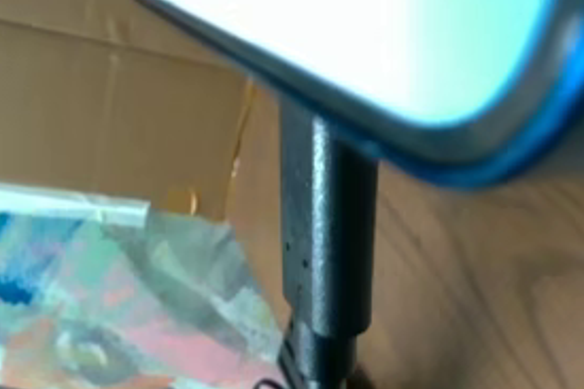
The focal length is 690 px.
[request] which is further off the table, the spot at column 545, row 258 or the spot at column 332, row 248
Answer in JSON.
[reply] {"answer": "spot at column 332, row 248"}
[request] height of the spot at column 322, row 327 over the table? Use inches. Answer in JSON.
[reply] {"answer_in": 8.7}
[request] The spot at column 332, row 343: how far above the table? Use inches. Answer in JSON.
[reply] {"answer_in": 8.6}
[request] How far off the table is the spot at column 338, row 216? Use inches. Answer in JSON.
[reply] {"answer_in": 8.8}
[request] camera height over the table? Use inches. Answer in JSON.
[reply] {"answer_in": 10.1}
